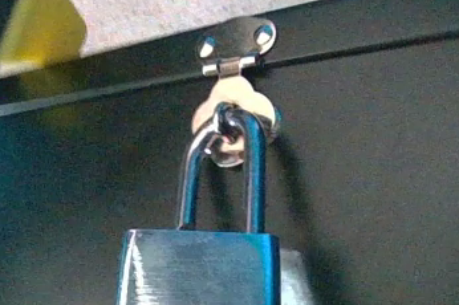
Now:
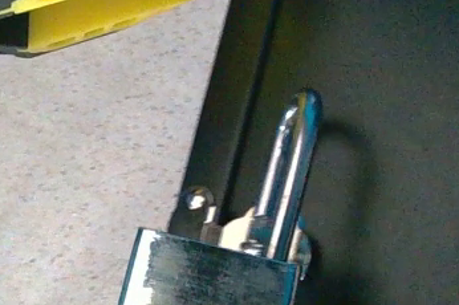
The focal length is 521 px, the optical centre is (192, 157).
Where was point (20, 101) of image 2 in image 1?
hidden
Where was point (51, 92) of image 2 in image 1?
hidden
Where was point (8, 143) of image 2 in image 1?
hidden
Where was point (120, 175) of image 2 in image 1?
hidden
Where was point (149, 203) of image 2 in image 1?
hidden
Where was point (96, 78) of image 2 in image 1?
out of view
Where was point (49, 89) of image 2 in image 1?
out of view
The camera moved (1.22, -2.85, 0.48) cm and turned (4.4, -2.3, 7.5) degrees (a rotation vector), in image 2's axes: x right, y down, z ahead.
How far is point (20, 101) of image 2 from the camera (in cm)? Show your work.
Same point in image 1: hidden, so can't triangulate
Estimated depth ≈ 51.0 cm
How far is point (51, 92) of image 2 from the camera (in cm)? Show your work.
Same point in image 1: hidden, so can't triangulate
Estimated depth ≈ 48.4 cm
